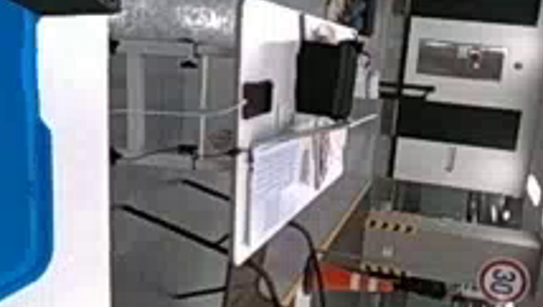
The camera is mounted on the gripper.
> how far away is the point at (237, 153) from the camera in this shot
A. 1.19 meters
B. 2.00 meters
A. 1.19 meters
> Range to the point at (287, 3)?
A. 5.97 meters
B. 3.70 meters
B. 3.70 meters
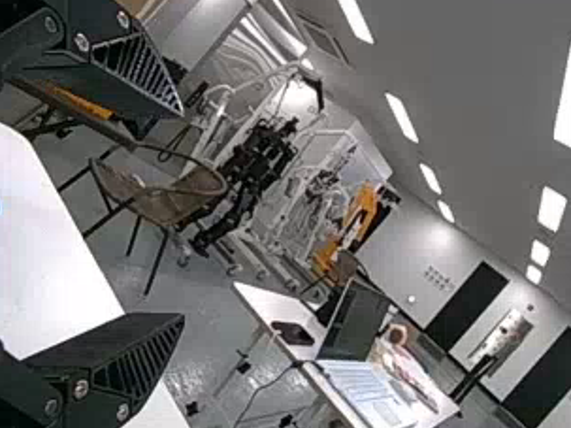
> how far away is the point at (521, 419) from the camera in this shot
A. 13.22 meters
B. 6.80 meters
B. 6.80 meters
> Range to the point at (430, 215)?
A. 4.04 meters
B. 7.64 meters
B. 7.64 meters
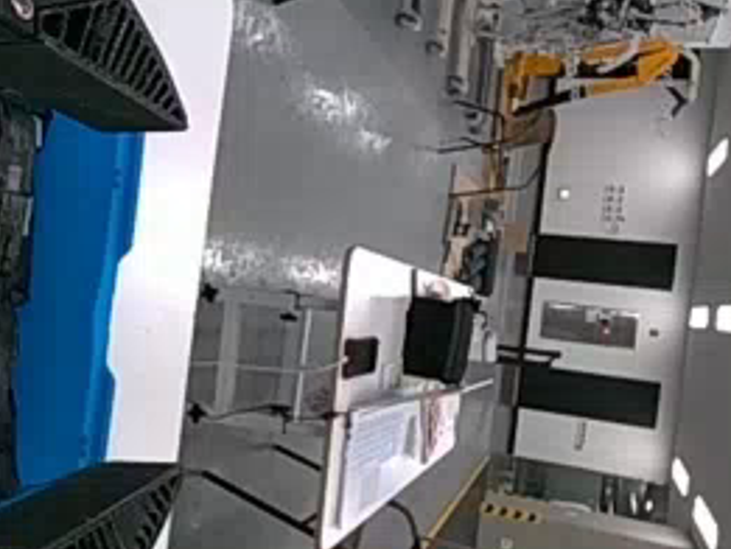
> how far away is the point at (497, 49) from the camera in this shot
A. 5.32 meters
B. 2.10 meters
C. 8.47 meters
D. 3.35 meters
A. 5.32 meters
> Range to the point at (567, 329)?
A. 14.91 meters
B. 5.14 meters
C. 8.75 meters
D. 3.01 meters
C. 8.75 meters
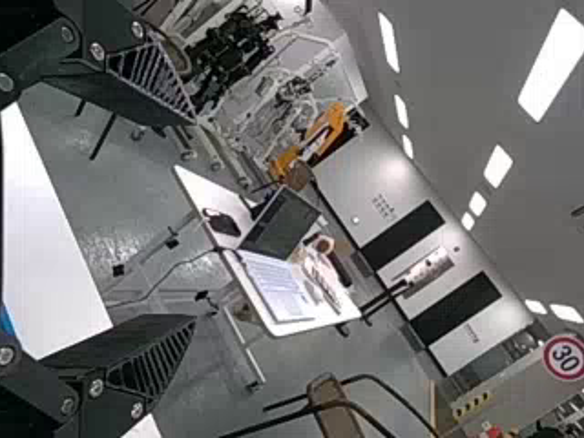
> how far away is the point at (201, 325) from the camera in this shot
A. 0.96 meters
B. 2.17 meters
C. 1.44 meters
B. 2.17 meters
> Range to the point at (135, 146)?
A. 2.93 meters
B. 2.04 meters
A. 2.93 meters
